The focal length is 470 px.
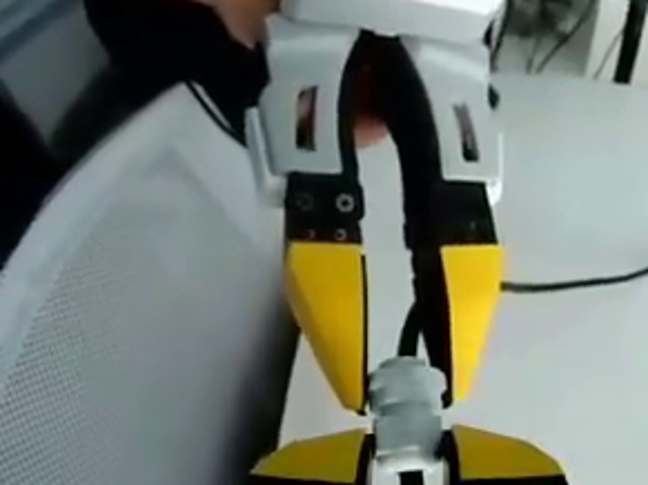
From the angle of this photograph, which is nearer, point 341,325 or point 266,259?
point 341,325

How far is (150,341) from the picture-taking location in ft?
0.980

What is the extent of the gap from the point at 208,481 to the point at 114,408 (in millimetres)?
81

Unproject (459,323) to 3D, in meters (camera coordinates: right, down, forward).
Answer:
(0.038, 0.024, 0.129)

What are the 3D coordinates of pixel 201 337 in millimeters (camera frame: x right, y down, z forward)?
(-90, 69, 331)

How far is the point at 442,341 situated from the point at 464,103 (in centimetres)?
8.2

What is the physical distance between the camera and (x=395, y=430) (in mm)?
114

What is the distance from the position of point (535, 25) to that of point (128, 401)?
264.8cm

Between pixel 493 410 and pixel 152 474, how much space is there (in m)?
0.228

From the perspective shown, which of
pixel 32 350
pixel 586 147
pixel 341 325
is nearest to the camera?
pixel 341 325

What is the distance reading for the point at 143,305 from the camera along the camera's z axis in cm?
30.1

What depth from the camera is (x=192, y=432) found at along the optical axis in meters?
0.298

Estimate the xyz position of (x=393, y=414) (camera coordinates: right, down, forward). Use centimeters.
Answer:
(1.7, 4.5, 11.7)

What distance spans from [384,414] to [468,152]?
8.8cm

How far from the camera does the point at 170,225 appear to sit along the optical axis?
1.080 feet

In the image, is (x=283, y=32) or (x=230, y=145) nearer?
(x=283, y=32)

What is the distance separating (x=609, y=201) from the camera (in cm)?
39.4

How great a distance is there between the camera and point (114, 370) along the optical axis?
0.271 m

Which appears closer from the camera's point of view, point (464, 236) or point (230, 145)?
point (464, 236)

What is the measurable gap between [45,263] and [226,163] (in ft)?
0.557

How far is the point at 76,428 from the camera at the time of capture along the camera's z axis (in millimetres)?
237

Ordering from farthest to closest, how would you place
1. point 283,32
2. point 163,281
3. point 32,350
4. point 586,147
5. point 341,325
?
1. point 586,147
2. point 163,281
3. point 32,350
4. point 283,32
5. point 341,325

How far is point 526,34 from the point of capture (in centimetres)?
217.4
